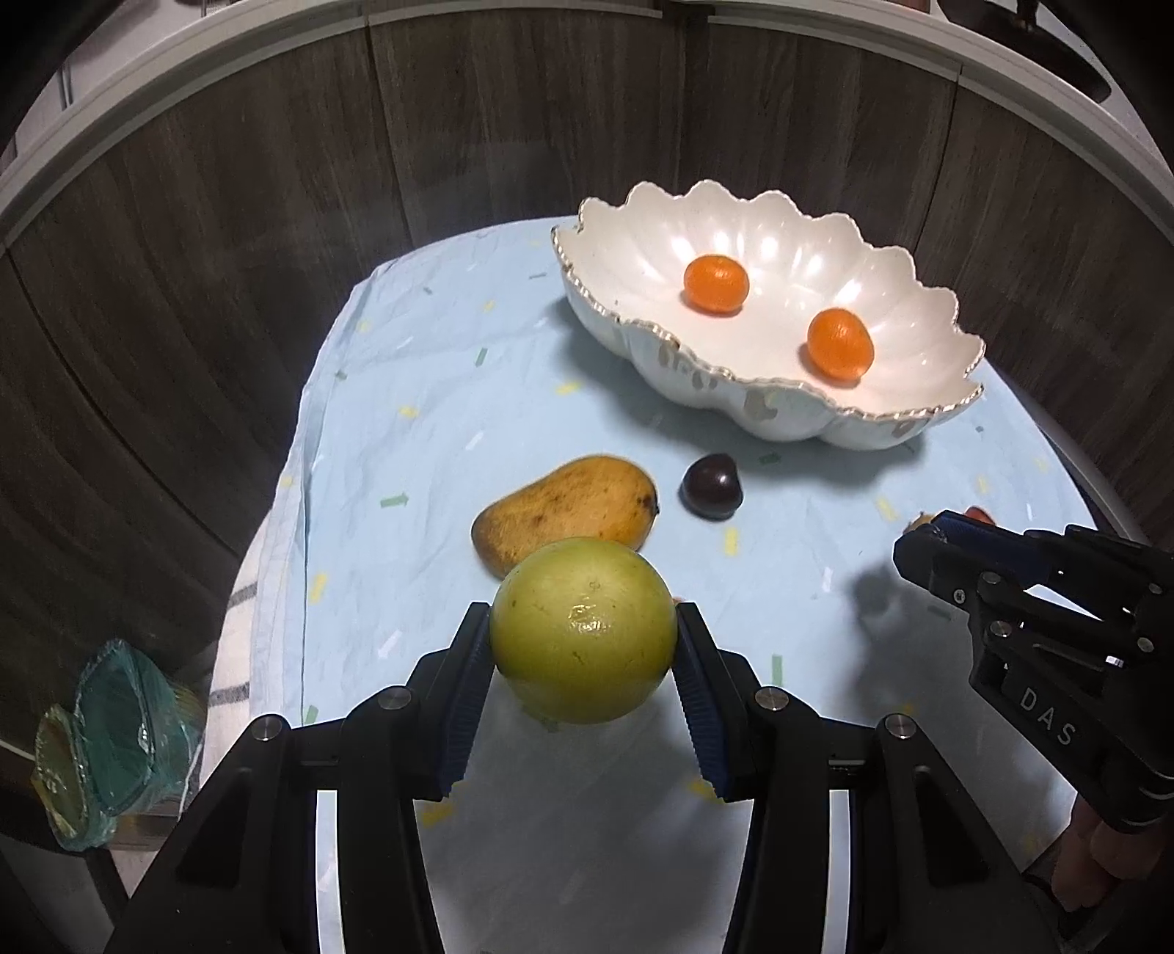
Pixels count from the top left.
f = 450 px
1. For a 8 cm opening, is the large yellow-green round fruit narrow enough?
Yes
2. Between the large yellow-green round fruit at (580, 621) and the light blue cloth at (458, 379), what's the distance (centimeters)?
20.6
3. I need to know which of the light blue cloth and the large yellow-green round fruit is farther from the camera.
light blue cloth
